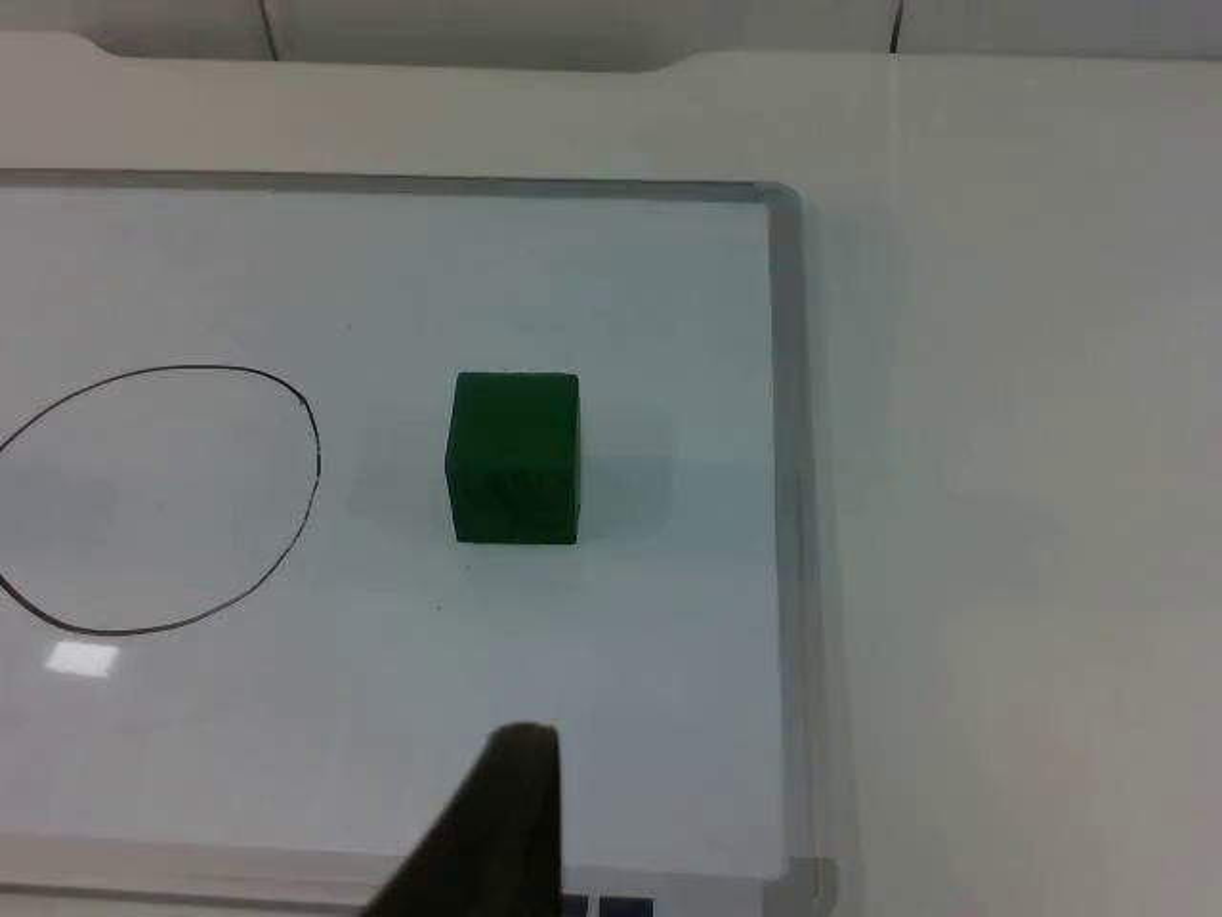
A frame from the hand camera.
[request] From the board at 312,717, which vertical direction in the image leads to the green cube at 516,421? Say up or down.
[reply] Up.
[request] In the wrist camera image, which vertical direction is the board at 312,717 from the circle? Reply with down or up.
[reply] Down.
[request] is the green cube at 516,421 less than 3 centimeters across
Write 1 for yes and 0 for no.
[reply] 0
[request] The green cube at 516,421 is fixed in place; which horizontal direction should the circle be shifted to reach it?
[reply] Right.
